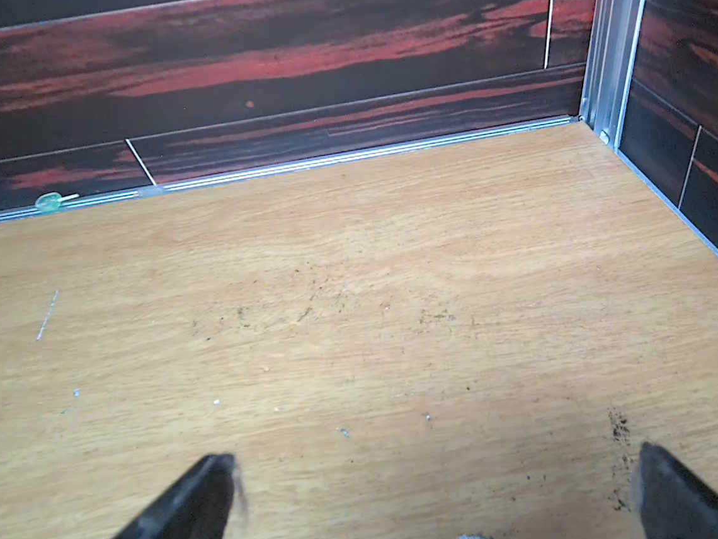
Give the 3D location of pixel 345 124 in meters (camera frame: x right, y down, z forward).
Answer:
(-0.012, -0.150, 0.463)

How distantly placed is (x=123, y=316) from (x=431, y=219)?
23.4 centimetres

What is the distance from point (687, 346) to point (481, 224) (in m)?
0.156

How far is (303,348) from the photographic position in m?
0.273

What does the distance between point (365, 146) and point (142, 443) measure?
33.7 cm

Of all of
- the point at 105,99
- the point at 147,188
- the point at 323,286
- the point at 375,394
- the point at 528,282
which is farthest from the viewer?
the point at 147,188

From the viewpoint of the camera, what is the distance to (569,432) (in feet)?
0.659

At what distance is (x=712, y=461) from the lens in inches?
6.96

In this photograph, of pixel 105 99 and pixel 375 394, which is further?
pixel 105 99

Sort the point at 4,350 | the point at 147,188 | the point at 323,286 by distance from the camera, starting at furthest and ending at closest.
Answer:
the point at 147,188 → the point at 4,350 → the point at 323,286

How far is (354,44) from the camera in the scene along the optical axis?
0.405 m

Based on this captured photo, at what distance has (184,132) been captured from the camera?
0.468 meters

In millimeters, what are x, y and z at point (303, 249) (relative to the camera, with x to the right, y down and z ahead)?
(-41, -16, 344)

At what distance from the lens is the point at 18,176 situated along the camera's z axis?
50.1cm

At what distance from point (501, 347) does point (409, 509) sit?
95 mm

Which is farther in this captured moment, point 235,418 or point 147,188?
point 147,188

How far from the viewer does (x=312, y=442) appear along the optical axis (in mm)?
229

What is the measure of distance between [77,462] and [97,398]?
1.46 inches

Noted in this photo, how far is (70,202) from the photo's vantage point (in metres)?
0.511

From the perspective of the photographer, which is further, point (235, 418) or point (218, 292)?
point (218, 292)

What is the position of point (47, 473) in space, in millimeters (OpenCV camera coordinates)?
(-156, 95, 253)

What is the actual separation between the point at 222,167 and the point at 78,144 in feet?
0.447

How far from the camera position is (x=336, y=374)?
0.254 meters
